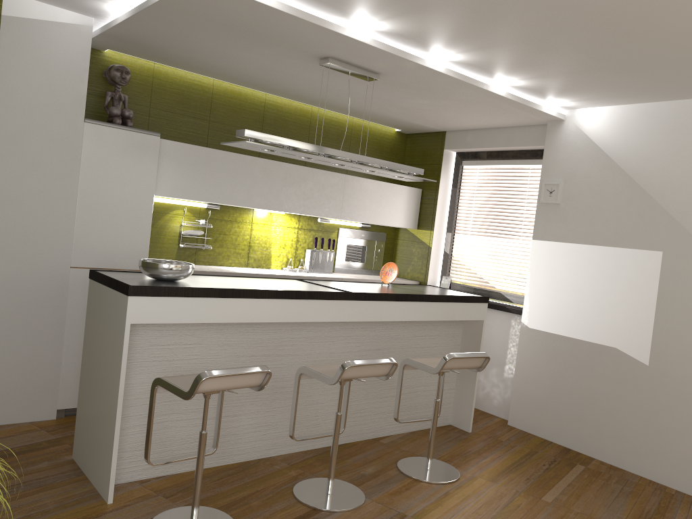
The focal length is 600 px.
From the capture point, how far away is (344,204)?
5.73 metres

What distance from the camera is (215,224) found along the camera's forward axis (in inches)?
208

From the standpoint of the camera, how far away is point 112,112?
4.36 m

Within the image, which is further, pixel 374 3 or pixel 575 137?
pixel 575 137

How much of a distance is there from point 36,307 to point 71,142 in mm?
1128

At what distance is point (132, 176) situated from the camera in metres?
4.31

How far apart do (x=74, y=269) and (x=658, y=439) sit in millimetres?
4300

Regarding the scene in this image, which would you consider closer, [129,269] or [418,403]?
[129,269]

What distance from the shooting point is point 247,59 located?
430 centimetres

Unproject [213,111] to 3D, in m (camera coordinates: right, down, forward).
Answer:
(-1.14, -1.27, 5.14)

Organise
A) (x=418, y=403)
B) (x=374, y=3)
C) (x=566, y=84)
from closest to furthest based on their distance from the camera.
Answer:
(x=374, y=3)
(x=566, y=84)
(x=418, y=403)

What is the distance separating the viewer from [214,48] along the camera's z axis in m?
4.11

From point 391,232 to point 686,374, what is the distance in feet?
10.7

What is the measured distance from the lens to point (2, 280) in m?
3.85

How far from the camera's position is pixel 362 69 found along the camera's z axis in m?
4.17

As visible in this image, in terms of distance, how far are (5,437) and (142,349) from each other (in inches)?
49.8

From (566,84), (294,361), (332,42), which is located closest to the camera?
(332,42)

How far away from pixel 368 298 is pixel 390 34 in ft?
5.53

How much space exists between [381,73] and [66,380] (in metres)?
3.08

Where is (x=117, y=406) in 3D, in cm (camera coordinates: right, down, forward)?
(-116, 75, 305)

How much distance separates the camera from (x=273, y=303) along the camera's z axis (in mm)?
3577

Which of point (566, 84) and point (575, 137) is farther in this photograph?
point (575, 137)

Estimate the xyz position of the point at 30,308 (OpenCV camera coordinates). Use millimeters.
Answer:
(-2097, 325, 3977)
